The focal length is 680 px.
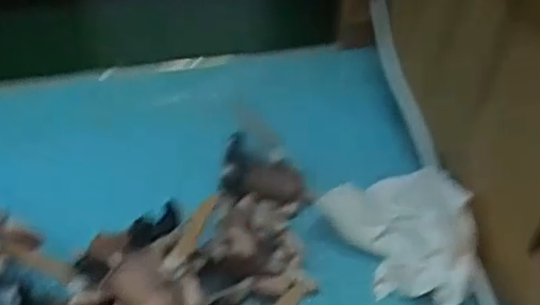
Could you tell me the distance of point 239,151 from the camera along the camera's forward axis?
0.390 m

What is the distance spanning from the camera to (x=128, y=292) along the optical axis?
290mm

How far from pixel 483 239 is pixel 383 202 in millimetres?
59

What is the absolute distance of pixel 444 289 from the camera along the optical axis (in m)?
0.329

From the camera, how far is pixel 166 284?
11.47 inches

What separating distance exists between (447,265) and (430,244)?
14 mm

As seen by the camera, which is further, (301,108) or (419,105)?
(301,108)

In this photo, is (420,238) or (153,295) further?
(420,238)

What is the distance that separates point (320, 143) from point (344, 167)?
0.085ft

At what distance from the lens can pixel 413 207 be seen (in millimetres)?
361

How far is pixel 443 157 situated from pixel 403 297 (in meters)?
0.086

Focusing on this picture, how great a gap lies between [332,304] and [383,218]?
0.060 metres

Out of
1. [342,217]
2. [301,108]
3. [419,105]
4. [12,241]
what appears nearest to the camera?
[12,241]

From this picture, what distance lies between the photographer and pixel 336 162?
437 millimetres

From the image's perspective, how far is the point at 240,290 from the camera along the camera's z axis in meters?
0.341

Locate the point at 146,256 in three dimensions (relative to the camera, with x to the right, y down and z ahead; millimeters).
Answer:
(-55, 46, 301)

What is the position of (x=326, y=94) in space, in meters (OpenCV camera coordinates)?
(0.039, -0.041, 0.474)

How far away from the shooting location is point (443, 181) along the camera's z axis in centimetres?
34.9

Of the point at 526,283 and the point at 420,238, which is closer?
the point at 526,283

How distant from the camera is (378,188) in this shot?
14.95 inches

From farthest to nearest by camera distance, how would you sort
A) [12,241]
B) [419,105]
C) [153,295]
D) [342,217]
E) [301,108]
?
[301,108]
[419,105]
[342,217]
[12,241]
[153,295]

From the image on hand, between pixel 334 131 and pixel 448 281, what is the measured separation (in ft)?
0.498

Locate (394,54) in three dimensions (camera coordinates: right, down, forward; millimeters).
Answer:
(79, -62, 431)
